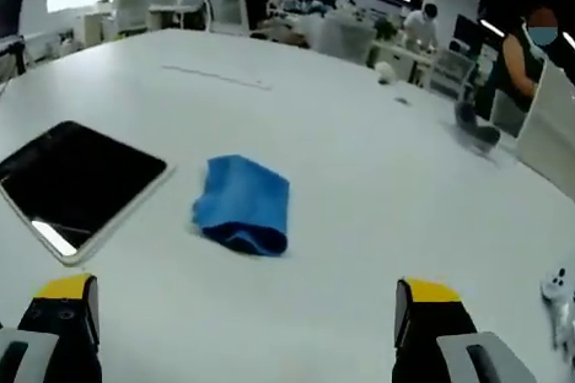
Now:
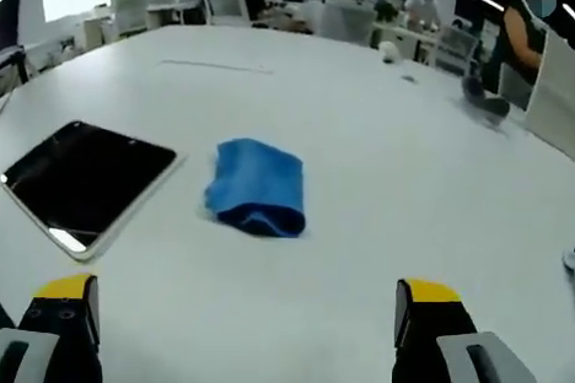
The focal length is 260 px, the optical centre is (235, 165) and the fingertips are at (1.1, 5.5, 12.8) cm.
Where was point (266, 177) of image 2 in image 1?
[253, 197]
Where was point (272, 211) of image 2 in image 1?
[256, 231]
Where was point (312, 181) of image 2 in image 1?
[298, 199]
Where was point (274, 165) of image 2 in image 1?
[262, 185]
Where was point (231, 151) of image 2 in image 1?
[221, 167]
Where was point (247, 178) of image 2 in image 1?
[235, 196]
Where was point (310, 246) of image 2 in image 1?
[295, 265]
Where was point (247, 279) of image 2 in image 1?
[231, 294]
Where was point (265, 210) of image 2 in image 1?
[250, 230]
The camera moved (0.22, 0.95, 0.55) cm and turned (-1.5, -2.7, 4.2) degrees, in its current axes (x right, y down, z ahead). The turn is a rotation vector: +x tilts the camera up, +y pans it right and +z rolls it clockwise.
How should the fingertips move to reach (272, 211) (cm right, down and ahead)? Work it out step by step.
In image 1: (256, 231)
Lens distortion: small
With the camera's turn undone = (256, 231) rotated by (1.5, 2.7, -4.2) degrees = (273, 222)
Shift in y = 222 − 211 = 11 px
Pixels from centre = 222 − 165 = 57 px
Depth = (focal length × move down − pixels from centre × move ahead) ÷ shift = (260 × 0.95 − 57 × 0.55) ÷ 11 = (247 − 31.35) ÷ 11 = 215.65 ÷ 11 = 19.6 cm
Right of the camera = (x − centre x) × depth ÷ focal length = (272 − 235) × 19.6 ÷ 260 = 2.8 cm
Down from the camera = (y − centre y) × depth ÷ focal length = (211 − 165) × 19.6 ÷ 260 = 3.5 cm
From the fingertips = (right, down, depth) − fingertips = (2.8, 3.5, 19.6) − (1.1, 5.5, 12.8) = (1.7, -2.0, 6.8) cm
Between the fingers? no
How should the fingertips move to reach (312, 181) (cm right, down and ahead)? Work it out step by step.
In image 1: (298, 199)
Lens distortion: small
With the camera's turn undone = (298, 199) rotated by (1.5, 2.7, -4.2) degrees = (313, 187)
Shift in y = 187 − 181 = 6 px, too small to triangulate
Estimated depth ≈ 26.2 cm
Right of the camera ≈ 8.0 cm
Down from the camera ≈ 1.7 cm
From the fingertips = (right, down, depth) − fingertips = (8.0, 1.7, 26.2) − (1.1, 5.5, 12.8) = (6.9, -3.8, 13.4) cm
Between the fingers? no
